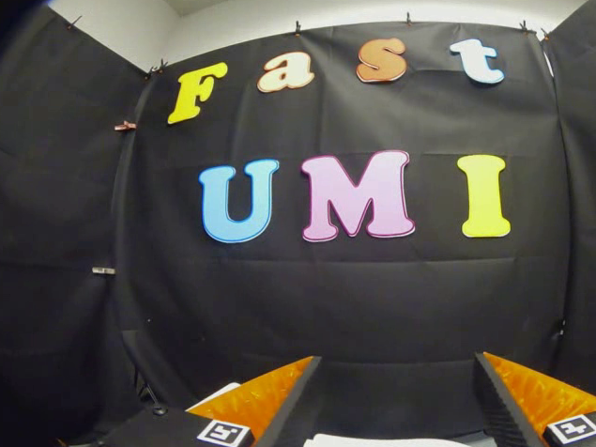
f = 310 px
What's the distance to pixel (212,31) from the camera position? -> Approximately 59.9 in
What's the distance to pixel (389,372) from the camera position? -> Approximately 32.6 in
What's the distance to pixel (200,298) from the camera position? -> Approximately 43.7 in
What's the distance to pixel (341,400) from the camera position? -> Approximately 33.9 in
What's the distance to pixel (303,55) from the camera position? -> Approximately 46.3 in
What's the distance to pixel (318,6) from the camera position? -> Approximately 50.4 in
